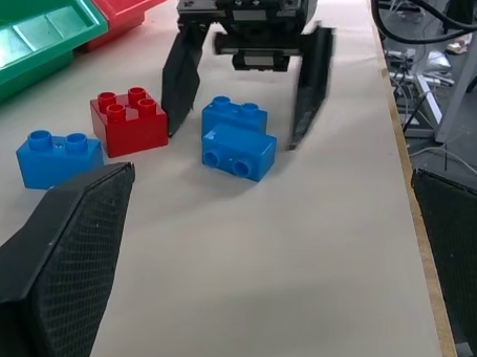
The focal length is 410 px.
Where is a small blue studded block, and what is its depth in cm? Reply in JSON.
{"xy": [246, 115], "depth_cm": 20.9}
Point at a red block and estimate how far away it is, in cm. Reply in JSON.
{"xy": [130, 123], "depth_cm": 20.6}
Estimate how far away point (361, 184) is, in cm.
20.1
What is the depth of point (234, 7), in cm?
22.5
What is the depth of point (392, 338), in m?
0.131
